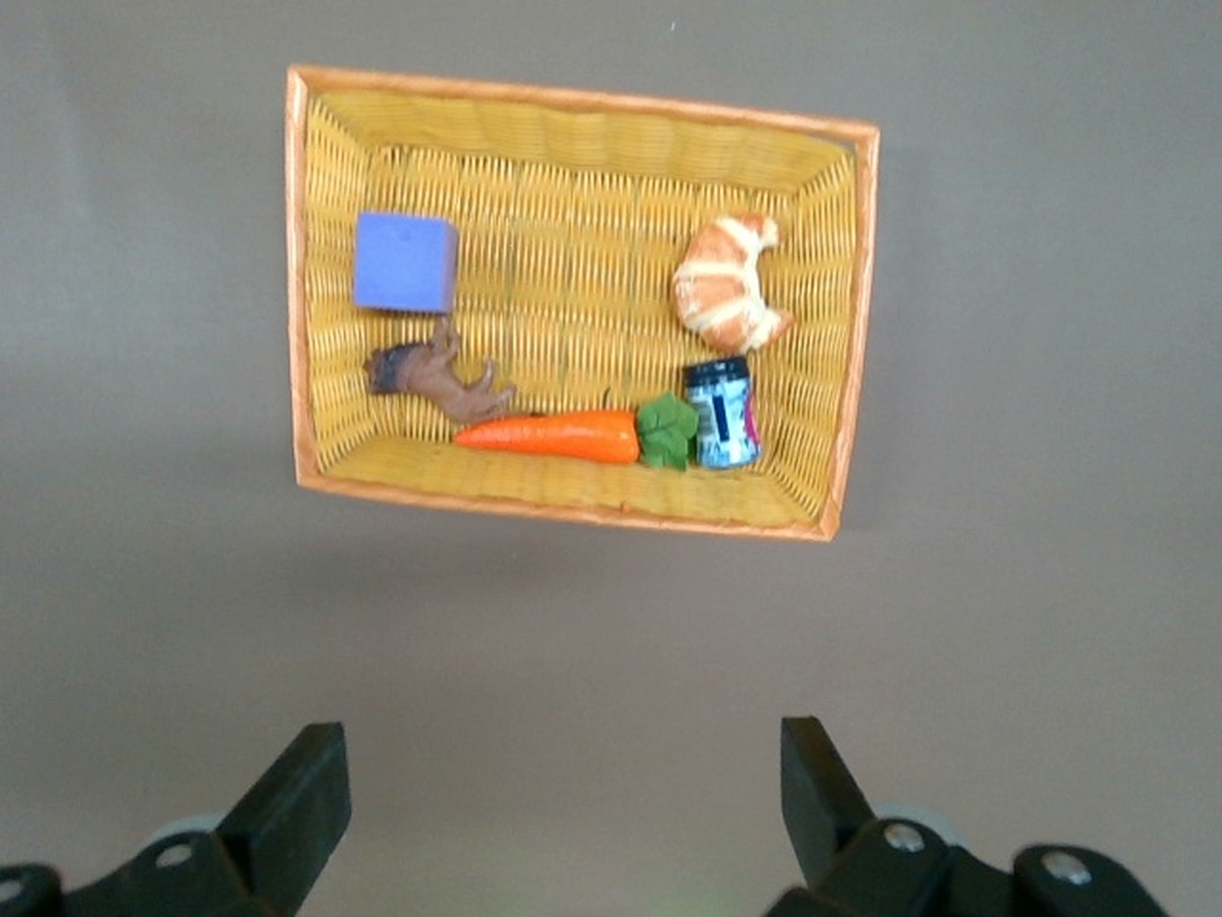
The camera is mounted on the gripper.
With pixel x increasing to the right, is the brown toy located at (409,367)'s x-coordinate minus the image centre's x negative or positive?
negative

If a gripper is opened to exactly fit the purple block located at (405,253) and then used on the yellow basket located at (575,195), would the opening be too narrow or too wide?
too narrow

Would you advise leaving a smaller empty area for the purple block located at (405,253) than for the yellow basket located at (575,195) on a desk?
yes

From which side should air be blown at the brown toy located at (409,367) to move it toward the photo's middle, left or right?
left

